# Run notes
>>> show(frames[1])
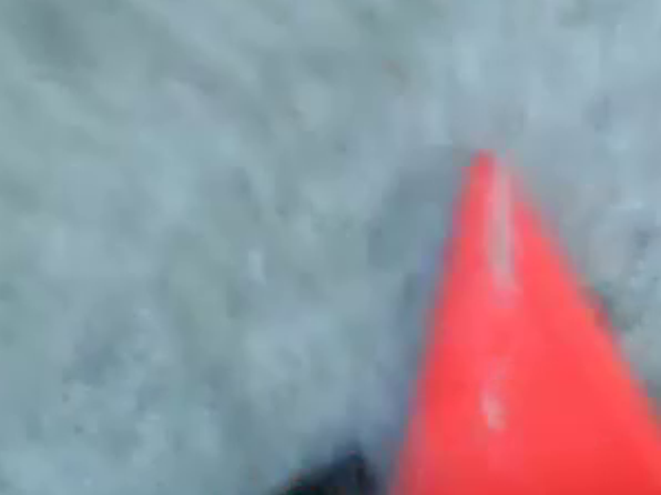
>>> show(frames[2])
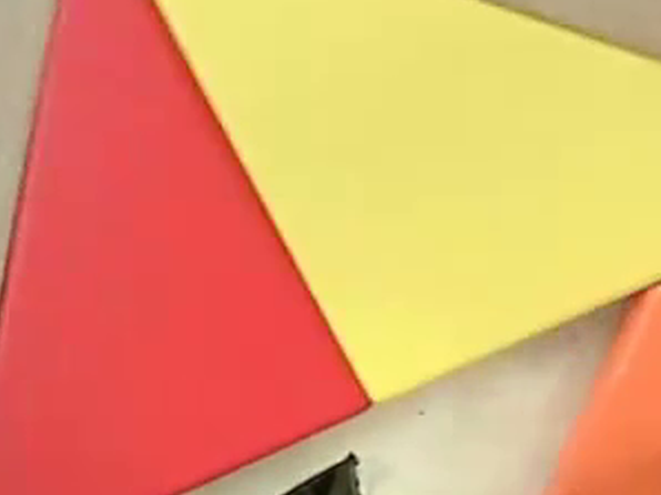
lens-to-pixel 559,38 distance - 4.4 inches
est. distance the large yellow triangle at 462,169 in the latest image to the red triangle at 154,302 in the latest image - 1.7 inches
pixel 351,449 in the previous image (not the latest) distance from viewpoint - 4.4 inches
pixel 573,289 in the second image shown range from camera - 4.6 inches
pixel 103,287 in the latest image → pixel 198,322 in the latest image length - 0.5 inches
